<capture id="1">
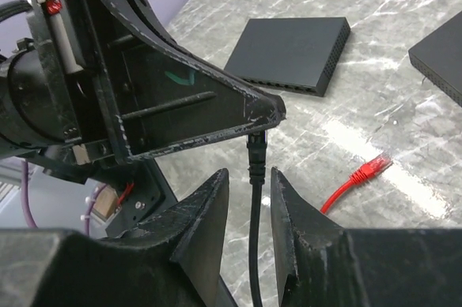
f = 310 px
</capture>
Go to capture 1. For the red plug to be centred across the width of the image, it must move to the left.
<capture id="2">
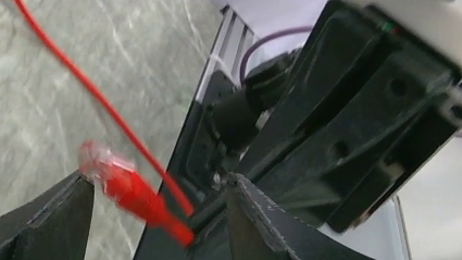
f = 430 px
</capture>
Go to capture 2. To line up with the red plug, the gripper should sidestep left.
